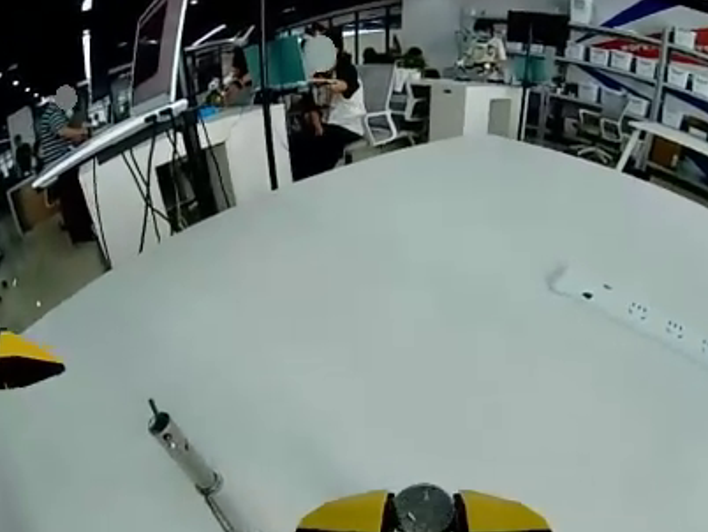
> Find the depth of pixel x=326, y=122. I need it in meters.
Roughly 2.43 m.
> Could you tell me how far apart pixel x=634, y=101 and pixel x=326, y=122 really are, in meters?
Roughly 3.84 m.
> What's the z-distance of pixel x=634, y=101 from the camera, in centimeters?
Roughly 334 cm.
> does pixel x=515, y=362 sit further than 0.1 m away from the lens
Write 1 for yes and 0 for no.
1
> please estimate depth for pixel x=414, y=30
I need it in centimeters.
Roughly 494 cm.
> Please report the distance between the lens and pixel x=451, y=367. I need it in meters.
Roughly 0.25 m.
